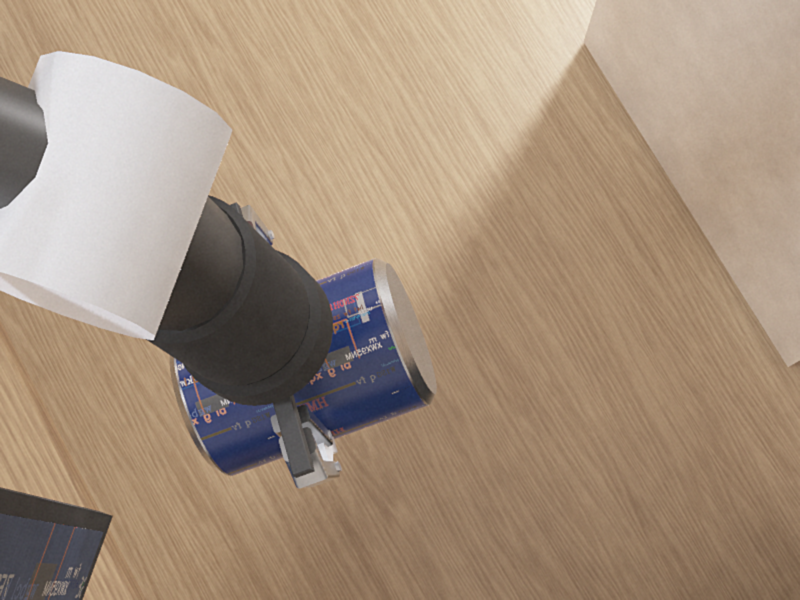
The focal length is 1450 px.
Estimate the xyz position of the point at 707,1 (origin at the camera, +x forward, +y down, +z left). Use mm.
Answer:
(1346, -278, -286)

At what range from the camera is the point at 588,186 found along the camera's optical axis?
1.730 m

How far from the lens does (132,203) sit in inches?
17.70

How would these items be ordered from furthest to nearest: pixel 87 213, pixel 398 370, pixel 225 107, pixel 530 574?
1. pixel 225 107
2. pixel 530 574
3. pixel 398 370
4. pixel 87 213

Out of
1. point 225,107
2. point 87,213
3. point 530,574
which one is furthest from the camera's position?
point 225,107

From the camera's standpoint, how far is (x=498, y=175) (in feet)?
5.687

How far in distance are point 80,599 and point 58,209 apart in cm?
34.5

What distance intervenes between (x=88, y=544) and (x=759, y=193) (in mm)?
955

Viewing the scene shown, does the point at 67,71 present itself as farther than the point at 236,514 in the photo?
No

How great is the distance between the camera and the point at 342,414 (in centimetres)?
66.4

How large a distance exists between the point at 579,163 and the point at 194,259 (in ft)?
4.195

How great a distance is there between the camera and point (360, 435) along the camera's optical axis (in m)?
1.674

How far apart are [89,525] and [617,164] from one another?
1.145m

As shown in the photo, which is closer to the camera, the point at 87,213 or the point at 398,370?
the point at 87,213

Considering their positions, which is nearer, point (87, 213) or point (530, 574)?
point (87, 213)

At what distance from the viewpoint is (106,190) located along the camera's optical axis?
446mm

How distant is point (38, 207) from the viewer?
0.444 metres

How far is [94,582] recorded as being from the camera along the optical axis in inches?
33.00

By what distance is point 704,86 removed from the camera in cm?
146.5

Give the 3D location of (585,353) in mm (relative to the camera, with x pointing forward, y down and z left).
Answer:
(1691, 62, -217)

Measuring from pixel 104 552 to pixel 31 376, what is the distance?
890mm

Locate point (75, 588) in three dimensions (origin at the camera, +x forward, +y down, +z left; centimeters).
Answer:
(71.2, 14.2, 16.0)

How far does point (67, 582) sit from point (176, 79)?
114.8 cm
